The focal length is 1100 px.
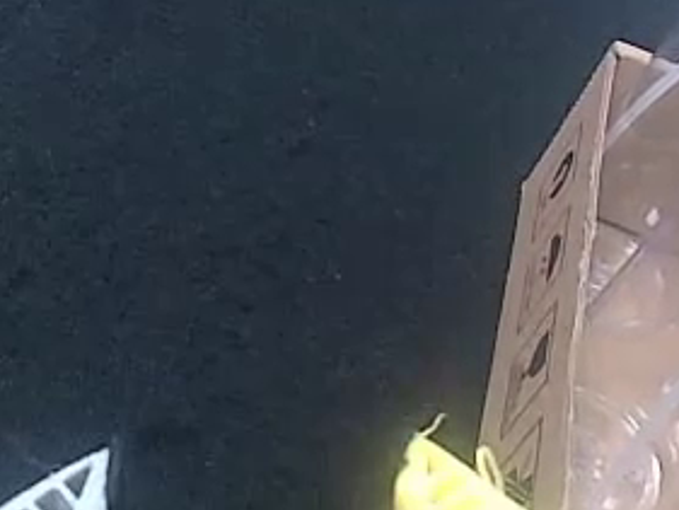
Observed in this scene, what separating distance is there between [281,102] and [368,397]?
0.313 ft

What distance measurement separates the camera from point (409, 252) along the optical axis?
0.922ft

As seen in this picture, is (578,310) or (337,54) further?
(337,54)

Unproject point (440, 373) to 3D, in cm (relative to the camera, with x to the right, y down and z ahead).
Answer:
(2.4, 2.8, 25.9)

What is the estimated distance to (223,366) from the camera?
9.49 inches

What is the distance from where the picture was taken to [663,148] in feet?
0.90

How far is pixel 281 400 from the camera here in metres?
0.24

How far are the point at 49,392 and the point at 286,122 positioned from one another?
11.0cm

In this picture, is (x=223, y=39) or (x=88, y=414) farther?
(x=223, y=39)

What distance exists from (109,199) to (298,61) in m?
0.08

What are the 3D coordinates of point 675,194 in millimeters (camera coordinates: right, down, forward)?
(83, -15, 284)

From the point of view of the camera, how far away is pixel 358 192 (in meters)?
0.29

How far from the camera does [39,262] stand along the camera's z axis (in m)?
0.24

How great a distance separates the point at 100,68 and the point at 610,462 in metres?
0.16

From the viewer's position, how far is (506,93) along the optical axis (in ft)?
1.11

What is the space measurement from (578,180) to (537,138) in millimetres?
82

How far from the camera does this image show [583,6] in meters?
0.38

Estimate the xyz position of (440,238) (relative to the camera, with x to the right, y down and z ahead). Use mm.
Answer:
(26, -4, 288)

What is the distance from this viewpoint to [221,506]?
0.719ft

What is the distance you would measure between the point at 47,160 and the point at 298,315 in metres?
0.07

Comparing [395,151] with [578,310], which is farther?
[395,151]
